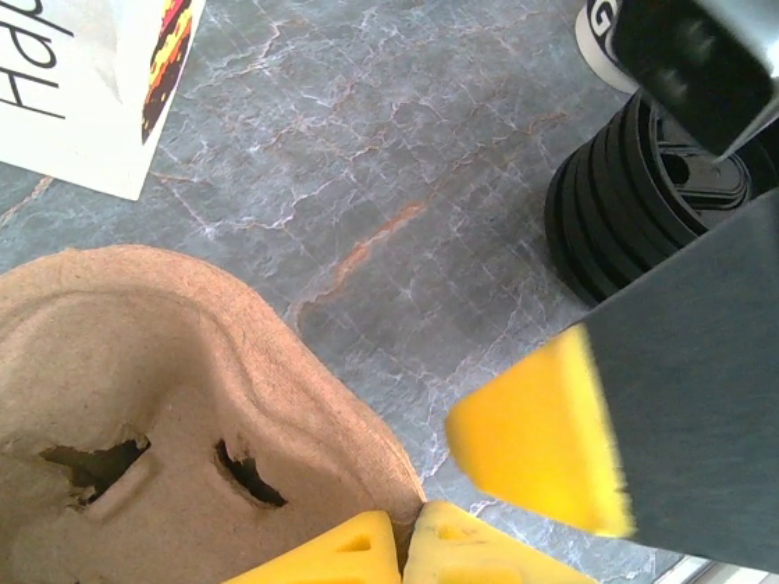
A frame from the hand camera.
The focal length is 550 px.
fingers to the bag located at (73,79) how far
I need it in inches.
5.3
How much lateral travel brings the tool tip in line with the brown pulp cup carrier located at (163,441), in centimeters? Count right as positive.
-6.0
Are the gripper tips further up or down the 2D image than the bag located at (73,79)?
down
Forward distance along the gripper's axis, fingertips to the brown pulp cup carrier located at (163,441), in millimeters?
38
